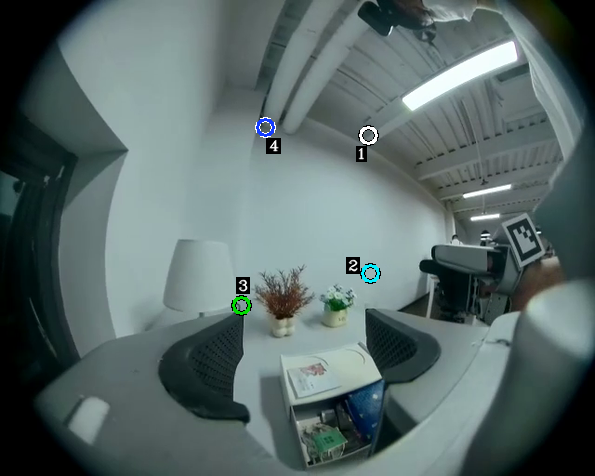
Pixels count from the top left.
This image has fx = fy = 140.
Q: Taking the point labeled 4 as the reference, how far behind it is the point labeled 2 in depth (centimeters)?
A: 45.2 cm farther.
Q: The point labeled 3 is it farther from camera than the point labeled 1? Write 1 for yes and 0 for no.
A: 0
